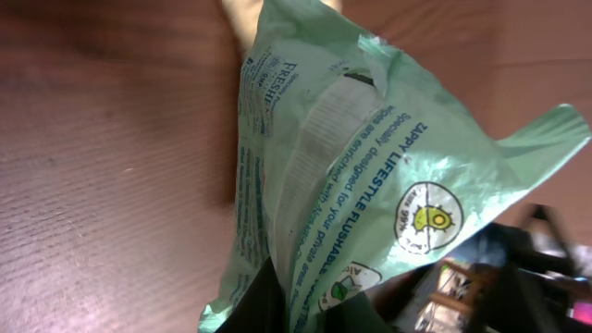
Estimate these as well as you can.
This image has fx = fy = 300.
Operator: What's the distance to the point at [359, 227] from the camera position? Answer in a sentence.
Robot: From where the picture was taken, the point at [359, 227] is about 0.068 metres away.
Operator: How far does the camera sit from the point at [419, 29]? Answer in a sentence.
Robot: The point at [419, 29] appears at a camera distance of 0.438 metres.
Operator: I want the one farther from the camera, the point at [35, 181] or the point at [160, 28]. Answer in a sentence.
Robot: Of the point at [35, 181] and the point at [160, 28], the one with the larger depth is the point at [160, 28].
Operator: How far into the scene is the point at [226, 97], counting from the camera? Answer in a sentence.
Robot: Relative to the camera, the point at [226, 97] sits at a depth of 0.233 metres.
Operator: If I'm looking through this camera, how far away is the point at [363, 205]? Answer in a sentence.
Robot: The estimated depth of the point at [363, 205] from the camera is 0.068 metres.
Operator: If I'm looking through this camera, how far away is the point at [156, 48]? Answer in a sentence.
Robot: The point at [156, 48] lies at roughly 0.193 metres from the camera.
